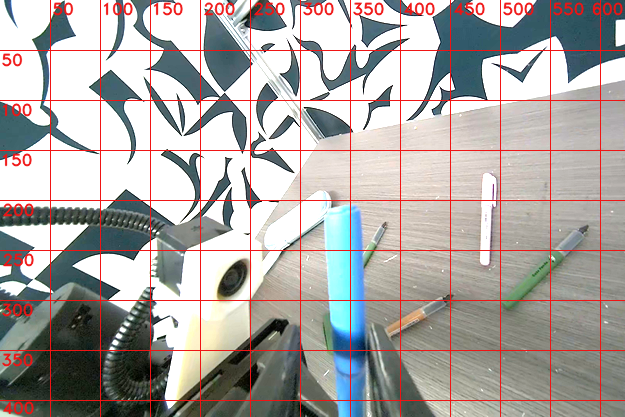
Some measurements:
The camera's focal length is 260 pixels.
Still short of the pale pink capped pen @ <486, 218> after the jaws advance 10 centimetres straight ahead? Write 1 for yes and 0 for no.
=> 1
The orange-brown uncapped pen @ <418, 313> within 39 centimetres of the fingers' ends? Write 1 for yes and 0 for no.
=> 1
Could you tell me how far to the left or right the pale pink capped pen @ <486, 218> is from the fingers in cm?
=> 19.9 right
